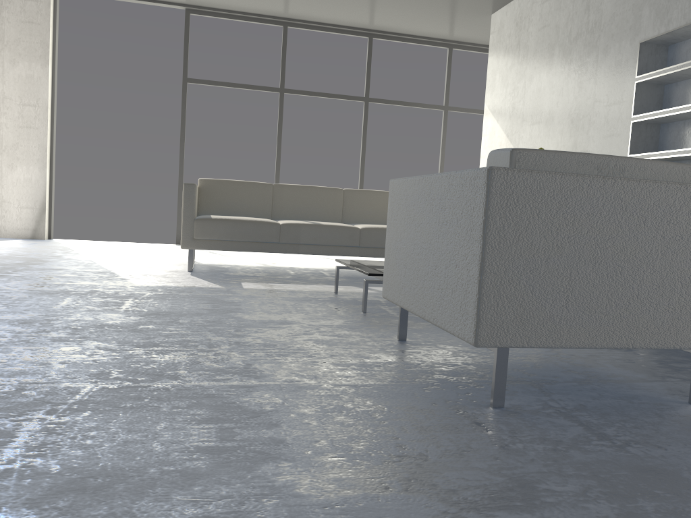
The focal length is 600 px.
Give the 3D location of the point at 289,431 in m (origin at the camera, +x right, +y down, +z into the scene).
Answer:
(-0.12, 0.36, 1.25)

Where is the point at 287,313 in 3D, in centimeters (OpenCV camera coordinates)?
(-25, 24, 264)

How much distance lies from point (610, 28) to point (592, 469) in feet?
12.6

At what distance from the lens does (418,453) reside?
1.18m

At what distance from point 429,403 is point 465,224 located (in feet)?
1.51

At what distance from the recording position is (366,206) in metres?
4.85

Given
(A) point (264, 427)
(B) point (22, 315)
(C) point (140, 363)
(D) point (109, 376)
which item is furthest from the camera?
(B) point (22, 315)

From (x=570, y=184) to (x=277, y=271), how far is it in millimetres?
3112

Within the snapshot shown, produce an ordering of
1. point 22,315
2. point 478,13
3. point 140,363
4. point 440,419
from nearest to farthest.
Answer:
1. point 440,419
2. point 140,363
3. point 22,315
4. point 478,13

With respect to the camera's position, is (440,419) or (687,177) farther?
(687,177)

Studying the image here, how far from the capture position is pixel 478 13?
5.90m

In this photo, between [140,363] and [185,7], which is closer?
[140,363]

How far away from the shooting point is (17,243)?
5412 mm

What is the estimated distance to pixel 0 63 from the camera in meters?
5.75

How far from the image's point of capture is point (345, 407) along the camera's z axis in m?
1.43

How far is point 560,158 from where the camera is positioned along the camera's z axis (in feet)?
5.00

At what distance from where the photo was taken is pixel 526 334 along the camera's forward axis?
1.47 metres

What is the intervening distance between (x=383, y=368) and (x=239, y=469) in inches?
32.0

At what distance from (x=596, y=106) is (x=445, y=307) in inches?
128

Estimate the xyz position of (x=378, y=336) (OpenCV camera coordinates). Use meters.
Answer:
(0.12, 0.30, 2.27)

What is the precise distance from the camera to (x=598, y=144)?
13.8 ft

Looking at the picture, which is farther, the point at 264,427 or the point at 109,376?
the point at 109,376

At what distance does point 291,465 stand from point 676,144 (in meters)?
3.65
